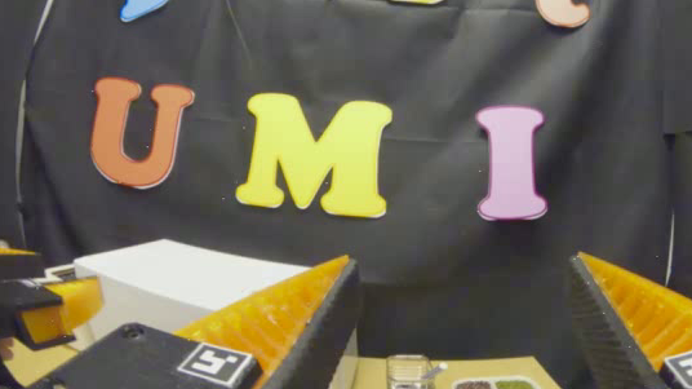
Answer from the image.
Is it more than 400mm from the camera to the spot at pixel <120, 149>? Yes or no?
yes
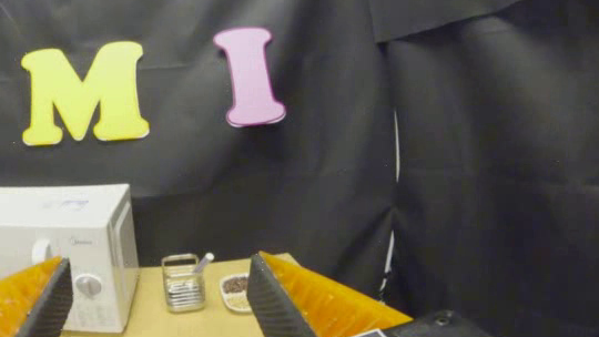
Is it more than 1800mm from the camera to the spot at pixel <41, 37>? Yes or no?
no
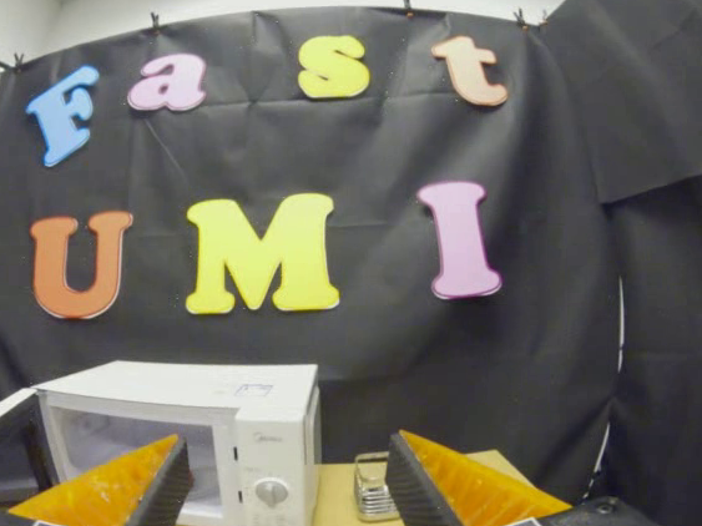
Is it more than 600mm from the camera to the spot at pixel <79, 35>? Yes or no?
yes
